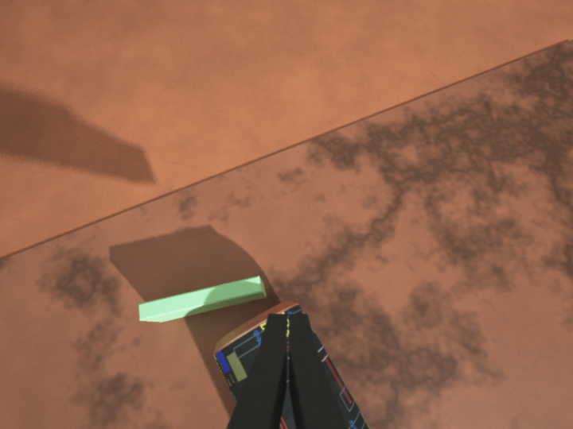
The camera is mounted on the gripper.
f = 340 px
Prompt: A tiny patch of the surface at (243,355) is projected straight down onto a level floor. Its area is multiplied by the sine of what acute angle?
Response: roughly 69°

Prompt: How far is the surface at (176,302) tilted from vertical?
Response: roughly 90°

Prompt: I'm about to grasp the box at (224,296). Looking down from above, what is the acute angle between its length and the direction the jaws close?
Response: roughly 13°

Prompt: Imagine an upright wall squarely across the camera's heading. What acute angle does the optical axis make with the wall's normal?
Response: roughly 71°

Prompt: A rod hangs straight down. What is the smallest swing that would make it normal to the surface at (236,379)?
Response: roughly 43°

